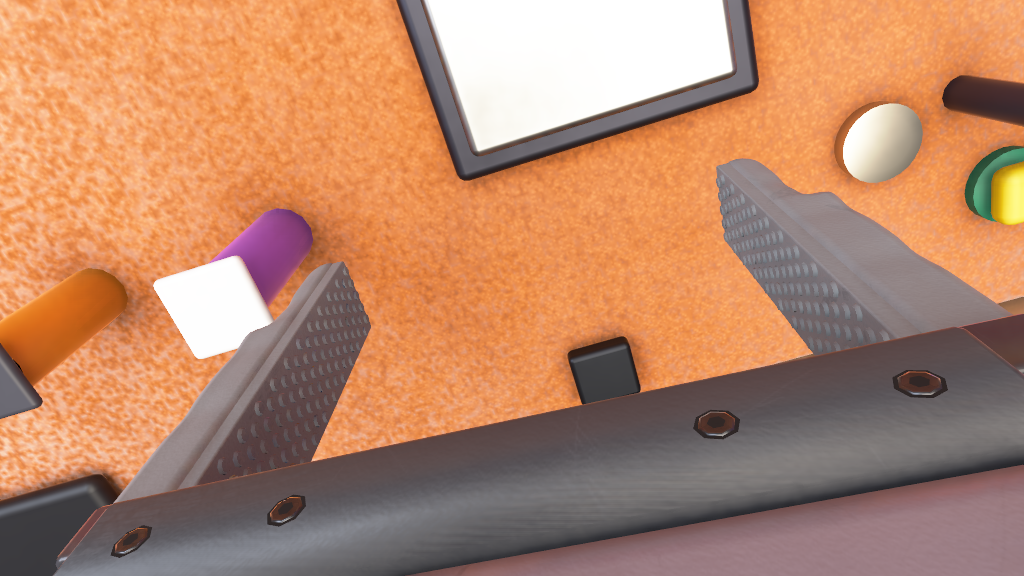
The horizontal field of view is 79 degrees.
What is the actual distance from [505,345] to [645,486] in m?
0.268

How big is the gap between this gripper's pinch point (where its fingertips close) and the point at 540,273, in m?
0.128

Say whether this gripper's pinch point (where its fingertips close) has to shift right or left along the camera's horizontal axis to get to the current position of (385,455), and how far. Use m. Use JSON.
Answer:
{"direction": "left", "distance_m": 0.022}

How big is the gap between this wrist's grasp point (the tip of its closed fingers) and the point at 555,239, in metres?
0.122

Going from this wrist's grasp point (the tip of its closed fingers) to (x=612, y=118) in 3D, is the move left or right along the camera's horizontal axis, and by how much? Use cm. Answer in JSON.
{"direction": "right", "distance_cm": 3.8}

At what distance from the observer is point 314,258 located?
0.305 m

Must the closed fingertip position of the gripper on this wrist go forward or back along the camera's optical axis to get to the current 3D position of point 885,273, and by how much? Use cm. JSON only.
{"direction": "back", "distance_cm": 8.4}

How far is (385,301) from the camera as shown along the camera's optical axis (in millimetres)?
316

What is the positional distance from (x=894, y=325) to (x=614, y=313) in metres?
0.233

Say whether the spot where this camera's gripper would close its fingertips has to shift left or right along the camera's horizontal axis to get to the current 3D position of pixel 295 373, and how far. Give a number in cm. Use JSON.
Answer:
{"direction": "left", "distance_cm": 5.6}

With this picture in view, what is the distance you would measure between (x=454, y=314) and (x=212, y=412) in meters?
0.200

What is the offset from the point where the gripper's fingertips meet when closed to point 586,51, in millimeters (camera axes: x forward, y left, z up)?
(72, -25, 87)

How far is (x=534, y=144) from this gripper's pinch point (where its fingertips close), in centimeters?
10.5

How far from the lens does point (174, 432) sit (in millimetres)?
120

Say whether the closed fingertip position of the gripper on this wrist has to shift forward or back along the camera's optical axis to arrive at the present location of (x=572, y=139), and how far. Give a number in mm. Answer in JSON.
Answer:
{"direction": "forward", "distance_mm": 91}

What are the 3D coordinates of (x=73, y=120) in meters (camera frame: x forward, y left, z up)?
(0.275, 0.194, 0.074)

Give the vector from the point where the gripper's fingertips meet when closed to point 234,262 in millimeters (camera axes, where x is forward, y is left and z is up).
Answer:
(33, 103, -2)

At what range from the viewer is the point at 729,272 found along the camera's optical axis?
0.316 metres

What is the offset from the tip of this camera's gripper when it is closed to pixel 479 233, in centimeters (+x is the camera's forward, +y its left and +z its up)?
(11.8, 2.2, 1.6)

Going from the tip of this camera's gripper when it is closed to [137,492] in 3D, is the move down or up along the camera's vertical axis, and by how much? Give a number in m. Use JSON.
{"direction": "down", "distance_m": 0.045}
